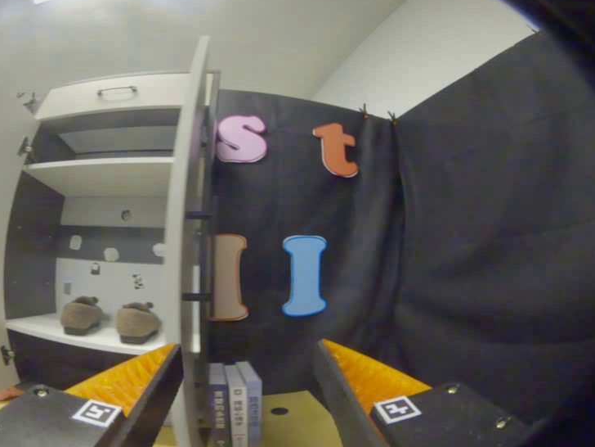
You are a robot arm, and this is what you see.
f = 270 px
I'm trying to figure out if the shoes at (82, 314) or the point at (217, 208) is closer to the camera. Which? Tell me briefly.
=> Pretty sure it's the shoes at (82, 314).
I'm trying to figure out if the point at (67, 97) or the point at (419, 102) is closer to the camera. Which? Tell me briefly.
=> Pretty sure it's the point at (67, 97).
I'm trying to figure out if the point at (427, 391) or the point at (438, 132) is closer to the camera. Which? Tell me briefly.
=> Pretty sure it's the point at (427, 391).
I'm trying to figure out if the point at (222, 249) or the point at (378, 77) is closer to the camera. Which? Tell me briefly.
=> Pretty sure it's the point at (222, 249).
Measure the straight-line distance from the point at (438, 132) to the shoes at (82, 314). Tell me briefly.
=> Roughly 54.8 in.
